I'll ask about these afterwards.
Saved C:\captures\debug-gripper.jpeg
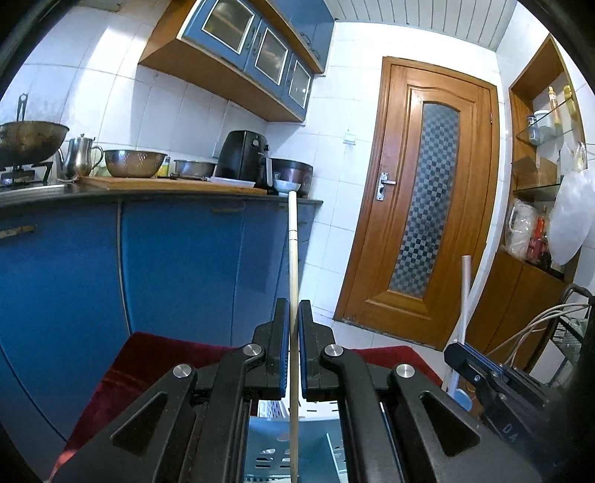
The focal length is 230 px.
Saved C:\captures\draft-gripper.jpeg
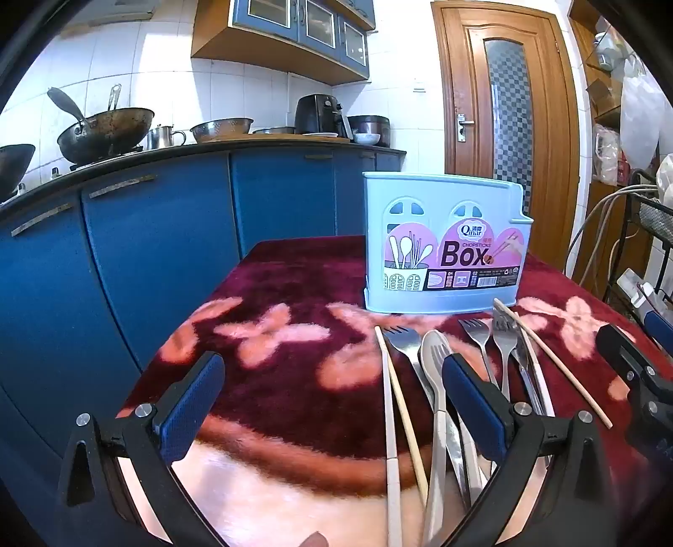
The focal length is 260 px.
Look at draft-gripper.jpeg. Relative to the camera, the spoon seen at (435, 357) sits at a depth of seventeen centimetres.
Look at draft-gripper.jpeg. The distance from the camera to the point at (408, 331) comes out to twenty centimetres.
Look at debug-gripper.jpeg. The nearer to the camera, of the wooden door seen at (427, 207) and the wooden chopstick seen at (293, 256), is the wooden chopstick.
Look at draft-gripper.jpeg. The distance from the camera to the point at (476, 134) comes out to one hundred sixteen centimetres.
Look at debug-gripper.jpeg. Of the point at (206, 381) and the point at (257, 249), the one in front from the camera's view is the point at (206, 381).
